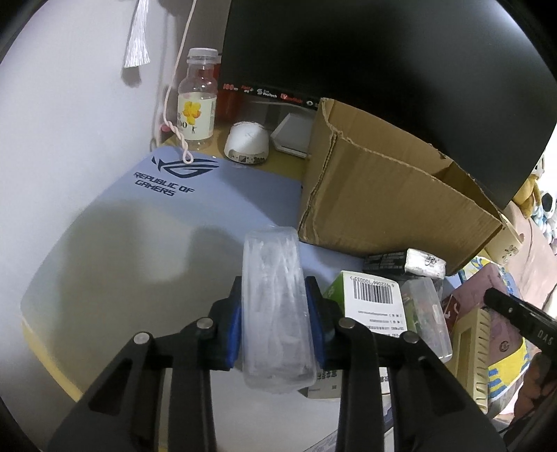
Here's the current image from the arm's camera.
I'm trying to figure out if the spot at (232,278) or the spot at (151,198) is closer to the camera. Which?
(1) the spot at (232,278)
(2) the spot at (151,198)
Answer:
(1)
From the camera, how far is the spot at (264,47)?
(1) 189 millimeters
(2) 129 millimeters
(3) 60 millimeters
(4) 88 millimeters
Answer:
(1)
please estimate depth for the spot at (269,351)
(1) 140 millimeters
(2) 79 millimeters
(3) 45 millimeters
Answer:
(2)
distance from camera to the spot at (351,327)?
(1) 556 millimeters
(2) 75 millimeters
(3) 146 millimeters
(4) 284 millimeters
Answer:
(2)
